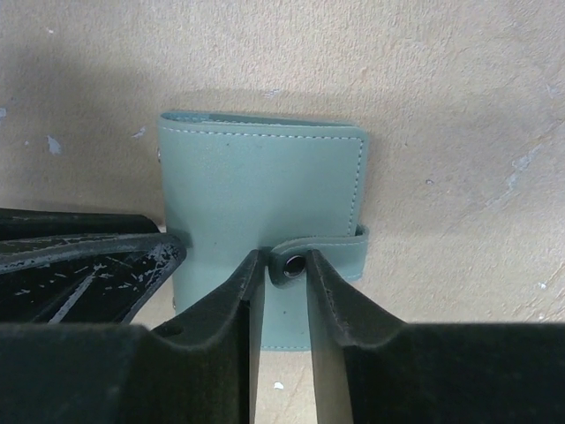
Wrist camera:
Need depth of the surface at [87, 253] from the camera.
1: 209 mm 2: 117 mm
2
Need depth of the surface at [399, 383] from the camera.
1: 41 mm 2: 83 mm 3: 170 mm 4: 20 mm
1
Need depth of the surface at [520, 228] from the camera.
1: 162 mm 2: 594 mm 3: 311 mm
1
